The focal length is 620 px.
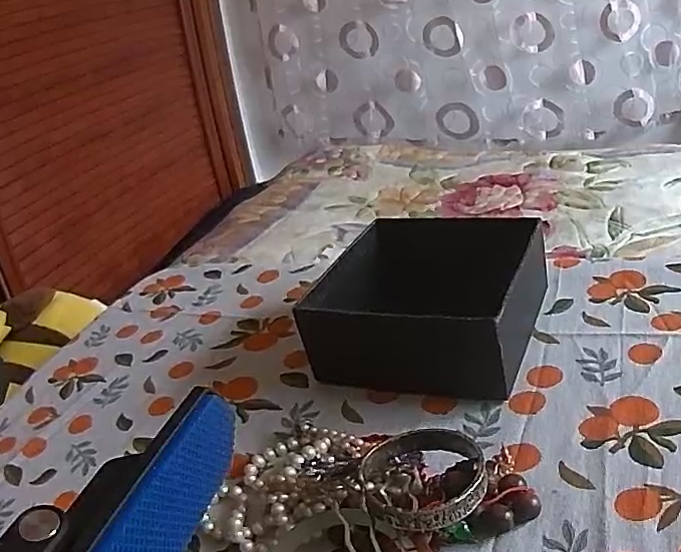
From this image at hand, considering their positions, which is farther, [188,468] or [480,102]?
[480,102]

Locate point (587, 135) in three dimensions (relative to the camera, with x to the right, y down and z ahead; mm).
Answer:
(887, -511, 2076)

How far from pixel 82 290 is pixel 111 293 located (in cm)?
8.2

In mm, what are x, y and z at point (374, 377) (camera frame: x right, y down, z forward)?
(19, 60, 367)

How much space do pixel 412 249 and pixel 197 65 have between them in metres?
1.18

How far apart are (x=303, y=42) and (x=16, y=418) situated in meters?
2.13

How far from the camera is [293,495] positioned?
29.4cm

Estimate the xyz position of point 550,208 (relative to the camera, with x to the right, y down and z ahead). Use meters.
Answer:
(0.416, -0.133, 1.176)

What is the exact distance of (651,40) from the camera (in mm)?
1821

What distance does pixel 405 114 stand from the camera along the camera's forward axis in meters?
2.30

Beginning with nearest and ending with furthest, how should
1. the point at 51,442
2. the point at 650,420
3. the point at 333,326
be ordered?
the point at 650,420, the point at 333,326, the point at 51,442

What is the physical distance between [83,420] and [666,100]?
2.12 metres

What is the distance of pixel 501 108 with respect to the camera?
2148 mm

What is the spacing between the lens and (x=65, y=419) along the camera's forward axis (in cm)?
42.0

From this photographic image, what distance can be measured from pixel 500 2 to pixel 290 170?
1015mm

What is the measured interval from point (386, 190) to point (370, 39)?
1038 mm

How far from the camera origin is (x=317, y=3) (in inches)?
87.04

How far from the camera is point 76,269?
111.5 cm

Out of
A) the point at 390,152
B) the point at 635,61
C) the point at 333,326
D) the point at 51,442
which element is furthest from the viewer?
the point at 635,61

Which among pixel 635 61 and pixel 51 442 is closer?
pixel 51 442

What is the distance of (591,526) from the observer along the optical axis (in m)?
0.24

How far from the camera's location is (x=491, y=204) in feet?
4.11
